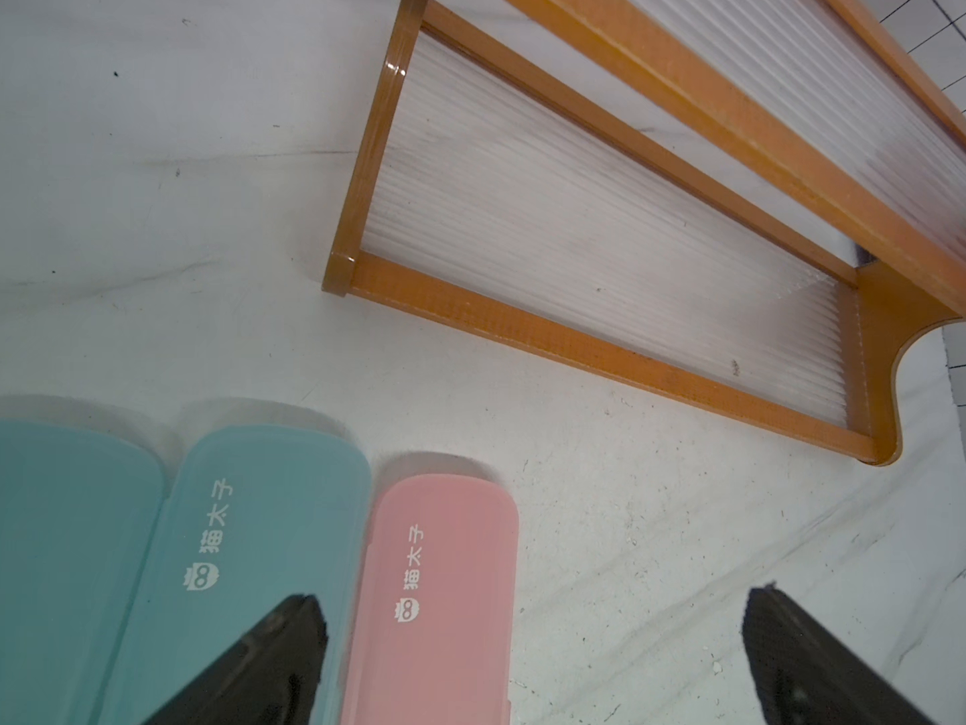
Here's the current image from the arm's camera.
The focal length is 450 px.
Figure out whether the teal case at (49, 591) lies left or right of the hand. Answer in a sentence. To grasp the teal case at (49, 591), the jaws have to slide left.
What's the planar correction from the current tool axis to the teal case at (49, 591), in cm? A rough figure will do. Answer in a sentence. The alignment correction needed for the teal case at (49, 591) in the gripper's frame is 16 cm to the left and 5 cm down.
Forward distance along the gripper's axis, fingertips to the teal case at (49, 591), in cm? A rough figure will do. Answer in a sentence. The approach depth from the fingertips to the teal case at (49, 591) is about 4 cm.
